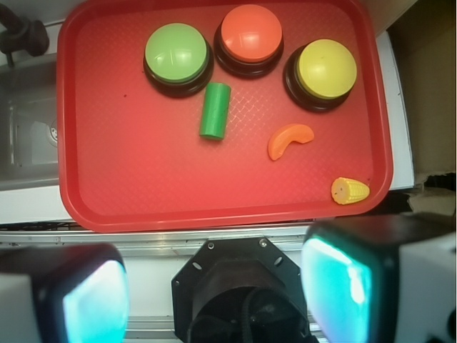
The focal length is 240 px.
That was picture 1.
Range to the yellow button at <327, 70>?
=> Approx. 26.6 cm
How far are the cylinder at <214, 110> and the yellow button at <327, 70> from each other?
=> Approx. 13.9 cm
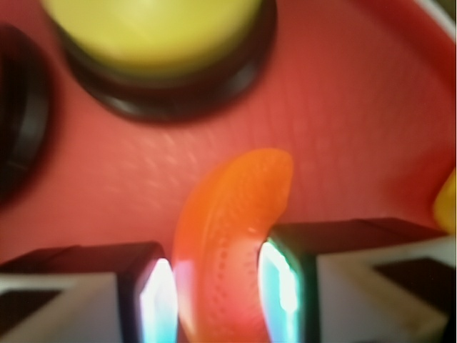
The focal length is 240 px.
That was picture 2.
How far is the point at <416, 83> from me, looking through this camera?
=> Approx. 9.9 cm
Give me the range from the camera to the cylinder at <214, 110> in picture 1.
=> Approx. 27.3 cm
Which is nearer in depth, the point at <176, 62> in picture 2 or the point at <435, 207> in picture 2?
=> The point at <176, 62> in picture 2
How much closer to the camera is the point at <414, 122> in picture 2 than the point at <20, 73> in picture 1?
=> 19.7 cm
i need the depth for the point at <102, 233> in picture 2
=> Approx. 9.2 cm
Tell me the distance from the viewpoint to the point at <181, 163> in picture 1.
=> Approx. 29.2 cm
